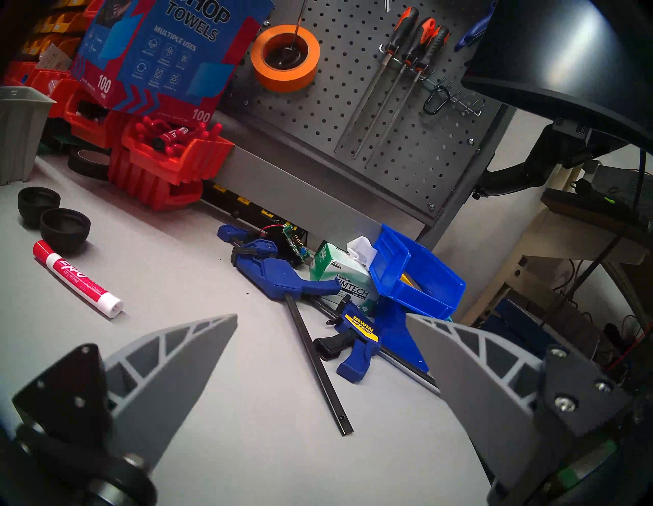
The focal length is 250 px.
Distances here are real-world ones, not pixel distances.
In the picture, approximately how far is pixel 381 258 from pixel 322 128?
0.268m

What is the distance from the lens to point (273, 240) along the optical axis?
0.471 meters

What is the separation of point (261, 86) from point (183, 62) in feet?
0.588

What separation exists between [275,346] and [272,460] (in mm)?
124

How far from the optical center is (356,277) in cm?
43.4

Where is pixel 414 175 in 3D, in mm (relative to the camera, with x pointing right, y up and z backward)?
(185, 152, -483)

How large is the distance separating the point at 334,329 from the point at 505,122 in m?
0.518

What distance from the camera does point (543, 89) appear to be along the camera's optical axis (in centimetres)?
20.4

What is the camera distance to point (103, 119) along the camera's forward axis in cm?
29.9

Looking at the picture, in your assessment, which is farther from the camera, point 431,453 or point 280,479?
point 431,453

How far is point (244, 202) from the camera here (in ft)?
1.932

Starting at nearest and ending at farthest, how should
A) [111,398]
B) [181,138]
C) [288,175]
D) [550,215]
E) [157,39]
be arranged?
[111,398]
[157,39]
[181,138]
[288,175]
[550,215]

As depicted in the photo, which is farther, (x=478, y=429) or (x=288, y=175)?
(x=288, y=175)

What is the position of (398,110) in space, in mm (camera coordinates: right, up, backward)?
(143, 264, -443)

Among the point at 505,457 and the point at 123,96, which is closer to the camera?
the point at 505,457

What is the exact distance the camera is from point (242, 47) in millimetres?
342

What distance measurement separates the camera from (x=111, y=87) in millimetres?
228

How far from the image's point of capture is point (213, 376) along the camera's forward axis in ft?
0.670

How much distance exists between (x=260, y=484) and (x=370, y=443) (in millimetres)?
118

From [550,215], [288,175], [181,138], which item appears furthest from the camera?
[550,215]

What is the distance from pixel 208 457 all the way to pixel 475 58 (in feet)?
1.652

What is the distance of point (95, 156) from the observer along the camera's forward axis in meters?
0.412

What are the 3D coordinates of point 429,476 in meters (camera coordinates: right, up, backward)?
(0.107, -0.224, -0.203)
